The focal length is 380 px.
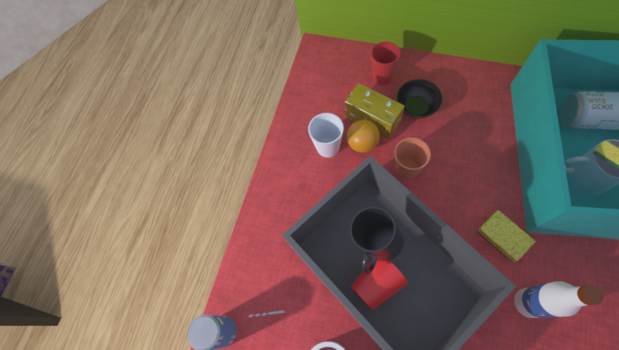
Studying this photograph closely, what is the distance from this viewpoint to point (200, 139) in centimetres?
197.9

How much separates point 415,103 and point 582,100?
0.373 metres

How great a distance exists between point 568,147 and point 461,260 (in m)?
0.411

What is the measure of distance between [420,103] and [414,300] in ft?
1.645

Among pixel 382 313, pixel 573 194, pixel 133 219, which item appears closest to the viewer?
pixel 382 313

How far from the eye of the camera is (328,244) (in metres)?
0.891

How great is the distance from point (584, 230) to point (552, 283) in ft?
0.639

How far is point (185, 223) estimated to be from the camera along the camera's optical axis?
181.4 centimetres

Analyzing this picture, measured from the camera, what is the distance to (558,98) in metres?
0.971

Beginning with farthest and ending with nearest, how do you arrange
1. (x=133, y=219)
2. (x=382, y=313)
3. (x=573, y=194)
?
(x=133, y=219) → (x=573, y=194) → (x=382, y=313)

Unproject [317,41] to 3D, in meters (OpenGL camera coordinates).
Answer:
(0.023, 0.397, -1.121)

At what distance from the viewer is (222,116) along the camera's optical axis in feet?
6.623

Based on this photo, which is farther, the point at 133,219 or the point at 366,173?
the point at 133,219

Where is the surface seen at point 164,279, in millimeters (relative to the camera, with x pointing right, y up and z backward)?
(-660, -477, -1724)

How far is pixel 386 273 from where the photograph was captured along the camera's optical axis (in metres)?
0.772

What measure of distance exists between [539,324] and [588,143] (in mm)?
457

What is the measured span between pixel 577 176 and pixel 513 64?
1.142 feet

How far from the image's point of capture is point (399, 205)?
0.878m

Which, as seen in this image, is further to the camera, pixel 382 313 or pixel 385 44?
pixel 385 44

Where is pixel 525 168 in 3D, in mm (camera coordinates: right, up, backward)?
(505, 16, -886)

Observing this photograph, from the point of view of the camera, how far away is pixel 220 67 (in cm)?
214.1

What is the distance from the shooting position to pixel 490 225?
2.775ft

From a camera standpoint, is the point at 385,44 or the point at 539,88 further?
the point at 385,44
